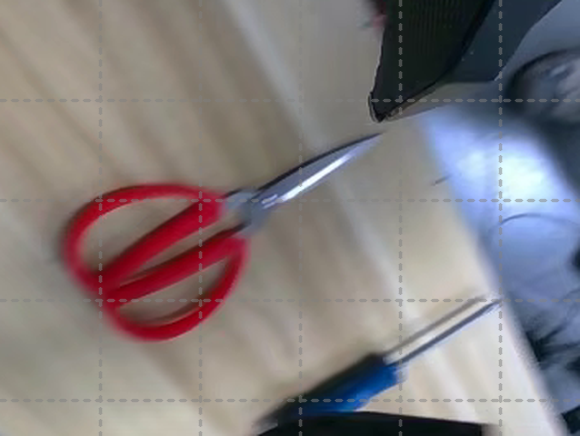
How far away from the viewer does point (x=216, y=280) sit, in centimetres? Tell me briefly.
The depth of point (x=216, y=280) is 34.7 cm.
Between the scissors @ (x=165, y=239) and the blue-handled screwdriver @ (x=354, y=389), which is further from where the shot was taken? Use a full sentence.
Looking at the blue-handled screwdriver @ (x=354, y=389) and the scissors @ (x=165, y=239), the one further back is the blue-handled screwdriver.
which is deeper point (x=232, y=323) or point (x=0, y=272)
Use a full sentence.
Between point (x=0, y=272) and point (x=232, y=323), the one that lies farther from the camera is point (x=232, y=323).
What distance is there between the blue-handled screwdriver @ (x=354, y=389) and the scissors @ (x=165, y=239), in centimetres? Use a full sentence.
Measured point to point, the blue-handled screwdriver @ (x=354, y=389) and the scissors @ (x=165, y=239) are 15.9 cm apart.
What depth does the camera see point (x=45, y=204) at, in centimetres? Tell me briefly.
Point (x=45, y=204) appears at a camera distance of 29.7 cm.
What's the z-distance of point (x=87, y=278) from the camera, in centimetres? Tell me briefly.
The camera is separated from point (x=87, y=278) by 31.8 cm.
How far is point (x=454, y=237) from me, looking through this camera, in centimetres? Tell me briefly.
Along the camera's viewing axis, point (x=454, y=237) is 37.6 cm out.
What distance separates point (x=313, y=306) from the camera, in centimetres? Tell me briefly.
The camera sees point (x=313, y=306) at a depth of 37.6 cm.
